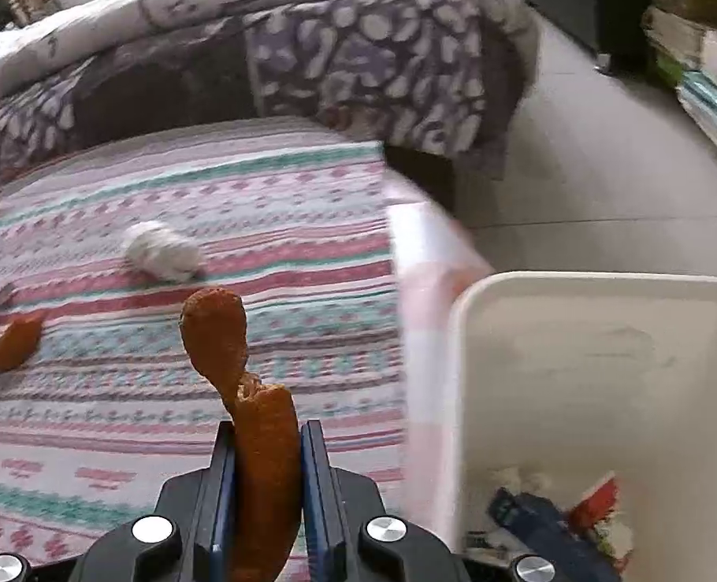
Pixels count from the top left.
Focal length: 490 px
Q1. depth from camera for the orange peel strip at (x=250, y=403)
(in cm) Tell me briefly.
A1. Roughly 10.4 cm.

Q2. depth of the purple patterned quilt at (x=273, y=41)
(in cm) Tell me briefly.
A2. It's 51.5 cm away.

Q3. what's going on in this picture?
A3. a gripper is holding a strip of what looks like orange peel over a striped cloth, with a cream bin with some trash in it on the right and a patterned bed cover behind.

Q4. Range to the small white wad at (x=163, y=251)? (in cm) Tell me briefly.
A4. Close to 32.2 cm.

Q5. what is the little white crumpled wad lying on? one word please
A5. cloth

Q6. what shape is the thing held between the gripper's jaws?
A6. long and narrow with a rounded tip

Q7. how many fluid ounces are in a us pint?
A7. there are 16 us fluid ounces in a us pint.

